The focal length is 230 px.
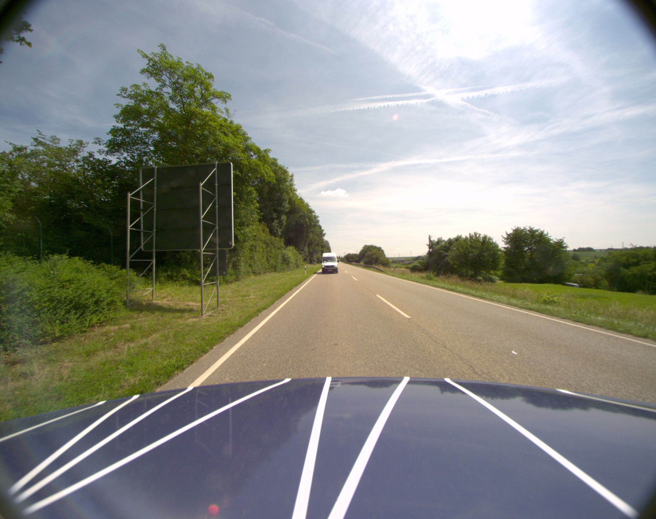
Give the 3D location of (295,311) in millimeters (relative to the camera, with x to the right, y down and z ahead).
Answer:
(-1155, 1677, 7861)

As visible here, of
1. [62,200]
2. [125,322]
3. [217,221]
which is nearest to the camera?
[125,322]

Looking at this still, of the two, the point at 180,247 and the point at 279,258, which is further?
the point at 279,258

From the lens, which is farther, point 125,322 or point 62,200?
point 62,200

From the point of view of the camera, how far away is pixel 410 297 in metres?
10.8

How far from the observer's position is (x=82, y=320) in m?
5.03

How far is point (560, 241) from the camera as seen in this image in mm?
50339

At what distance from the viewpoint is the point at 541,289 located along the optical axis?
3150 centimetres

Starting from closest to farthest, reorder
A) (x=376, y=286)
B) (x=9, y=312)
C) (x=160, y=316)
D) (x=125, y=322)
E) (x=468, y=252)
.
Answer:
(x=9, y=312) < (x=125, y=322) < (x=160, y=316) < (x=376, y=286) < (x=468, y=252)

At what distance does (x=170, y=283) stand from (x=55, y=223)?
6.70 metres

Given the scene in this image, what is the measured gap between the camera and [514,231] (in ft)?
187

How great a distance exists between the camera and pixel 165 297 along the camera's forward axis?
9312 millimetres

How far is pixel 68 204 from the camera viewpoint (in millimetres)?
10548

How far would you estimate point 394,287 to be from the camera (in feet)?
47.8

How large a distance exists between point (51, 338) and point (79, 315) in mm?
831

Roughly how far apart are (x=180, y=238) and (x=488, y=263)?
1576 inches

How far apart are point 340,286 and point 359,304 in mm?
6611

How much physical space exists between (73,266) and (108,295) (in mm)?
1607

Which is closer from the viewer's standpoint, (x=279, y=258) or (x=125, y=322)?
(x=125, y=322)

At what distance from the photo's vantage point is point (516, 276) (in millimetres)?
53651

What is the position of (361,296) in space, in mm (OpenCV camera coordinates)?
(1487, 1592, 10705)

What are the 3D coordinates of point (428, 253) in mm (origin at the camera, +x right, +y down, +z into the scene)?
(23253, -2027, 53863)

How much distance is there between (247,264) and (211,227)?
1119cm
